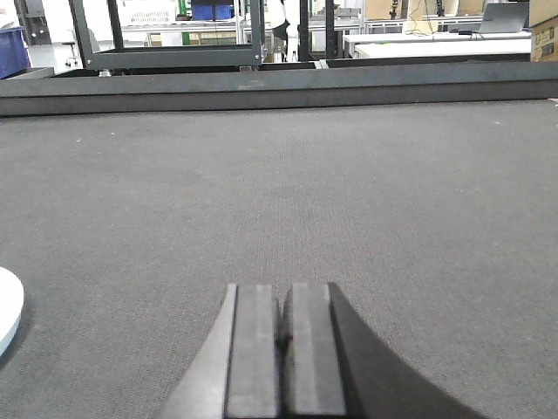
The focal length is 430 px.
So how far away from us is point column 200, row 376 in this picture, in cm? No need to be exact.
8cm.
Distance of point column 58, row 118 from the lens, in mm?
Approximately 960mm.
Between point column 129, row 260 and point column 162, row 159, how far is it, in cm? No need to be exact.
I'd say 29cm.
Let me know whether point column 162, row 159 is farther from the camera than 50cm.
Yes
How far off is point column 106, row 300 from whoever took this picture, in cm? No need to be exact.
It's roughly 36cm from the lens.
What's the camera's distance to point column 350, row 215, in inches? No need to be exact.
Somewhere near 19in.
